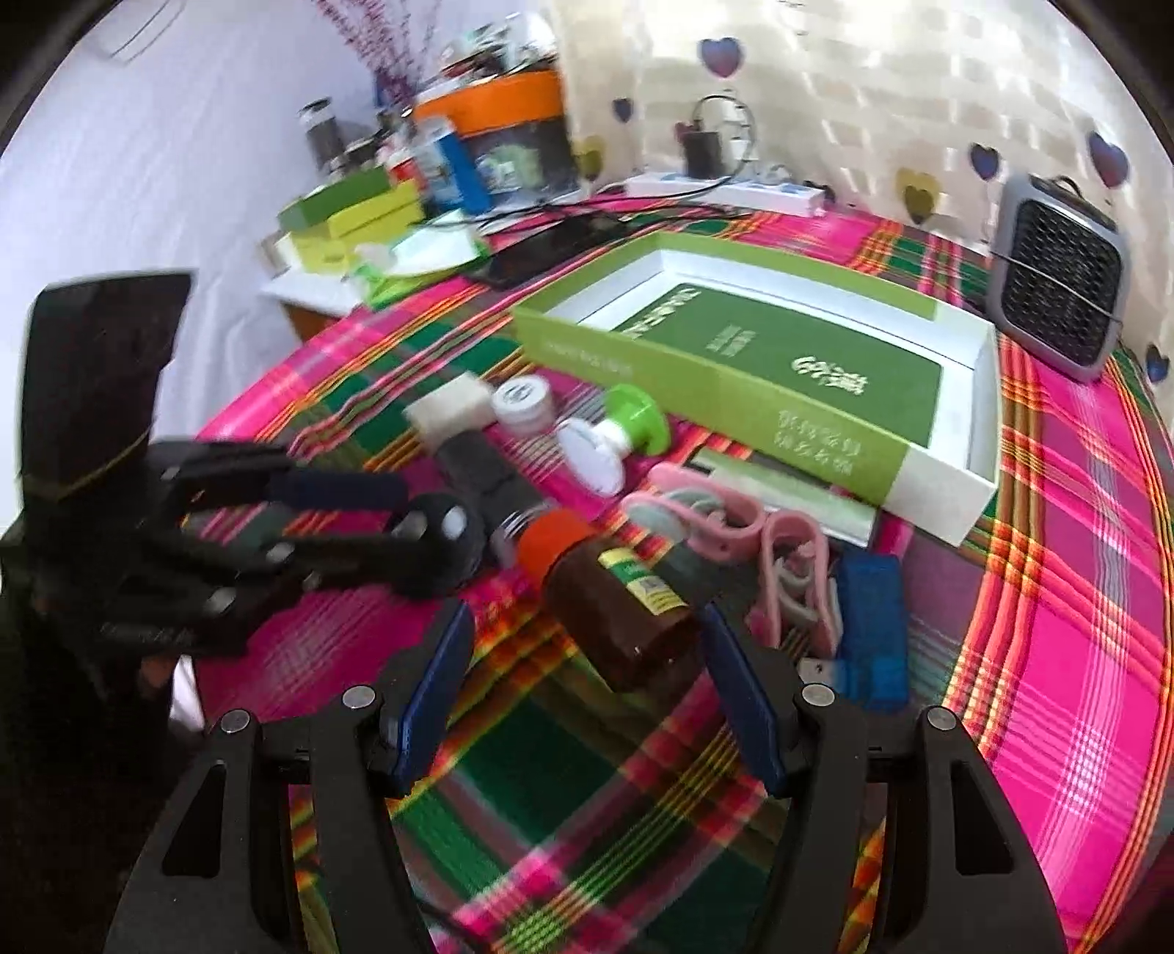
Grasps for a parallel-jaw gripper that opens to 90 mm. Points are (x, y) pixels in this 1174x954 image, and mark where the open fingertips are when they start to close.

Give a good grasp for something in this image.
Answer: [[567, 502], [621, 451]]

